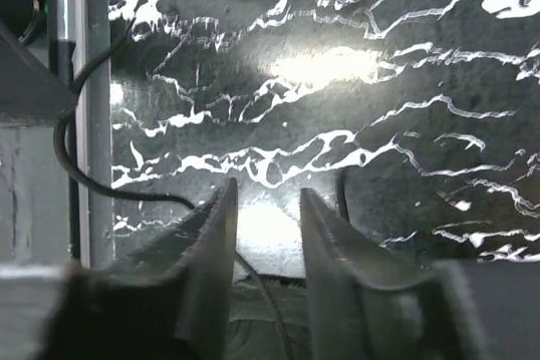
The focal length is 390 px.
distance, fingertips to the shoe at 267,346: 3.7 inches
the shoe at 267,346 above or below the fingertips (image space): below
